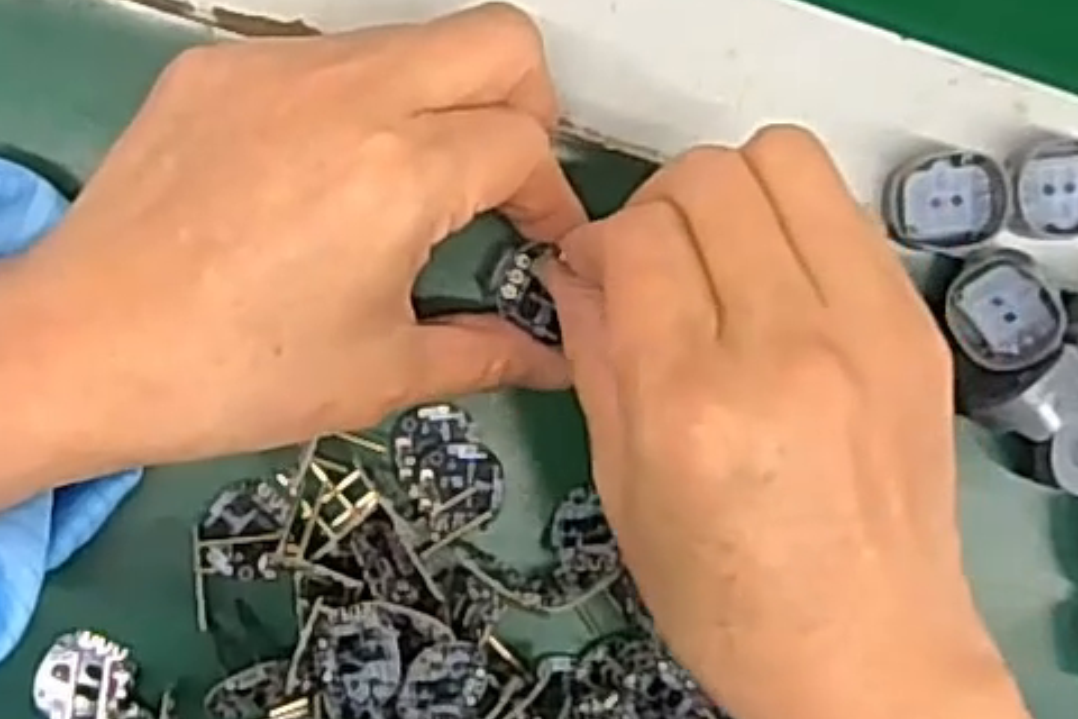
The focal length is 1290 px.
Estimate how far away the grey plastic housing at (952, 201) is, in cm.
32.9
